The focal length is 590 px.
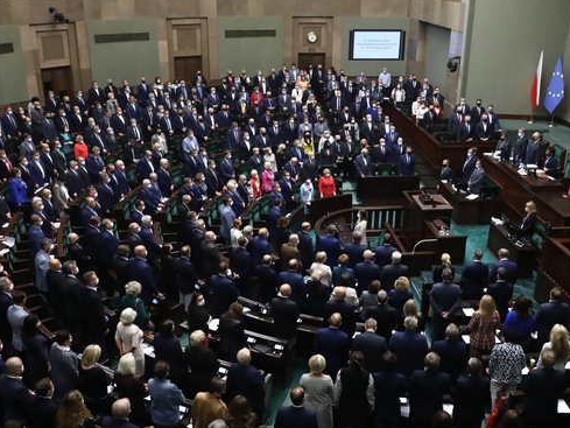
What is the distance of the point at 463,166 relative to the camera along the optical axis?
48.5ft

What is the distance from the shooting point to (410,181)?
536 inches

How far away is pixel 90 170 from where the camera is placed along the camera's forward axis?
12.7m

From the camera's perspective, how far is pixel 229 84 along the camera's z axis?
19.9m

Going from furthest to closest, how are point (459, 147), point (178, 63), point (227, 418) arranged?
point (178, 63) → point (459, 147) → point (227, 418)

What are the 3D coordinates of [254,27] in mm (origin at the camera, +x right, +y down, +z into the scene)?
(-1221, -7590, 23896)

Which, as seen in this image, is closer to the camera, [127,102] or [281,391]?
[281,391]

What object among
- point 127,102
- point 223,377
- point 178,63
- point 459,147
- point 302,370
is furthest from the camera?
point 178,63

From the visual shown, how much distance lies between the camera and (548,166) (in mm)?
13018

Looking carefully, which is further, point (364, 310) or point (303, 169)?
point (303, 169)

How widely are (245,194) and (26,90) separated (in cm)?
1127

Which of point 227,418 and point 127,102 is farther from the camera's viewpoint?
point 127,102

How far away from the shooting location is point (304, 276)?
30.7ft

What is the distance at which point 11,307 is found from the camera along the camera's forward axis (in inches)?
272

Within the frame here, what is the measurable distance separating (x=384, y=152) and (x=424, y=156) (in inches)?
80.9

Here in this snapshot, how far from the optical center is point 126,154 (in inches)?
584

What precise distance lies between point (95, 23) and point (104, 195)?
1181cm

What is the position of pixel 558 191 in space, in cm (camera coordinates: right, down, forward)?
(563, -45, 1183)

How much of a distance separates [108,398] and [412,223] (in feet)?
25.1

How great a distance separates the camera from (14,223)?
399 inches

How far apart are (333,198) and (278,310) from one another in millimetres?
5731

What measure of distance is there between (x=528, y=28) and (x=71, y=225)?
50.5 feet

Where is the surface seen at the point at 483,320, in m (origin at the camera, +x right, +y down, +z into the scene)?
(2.21, 1.18, 6.54)
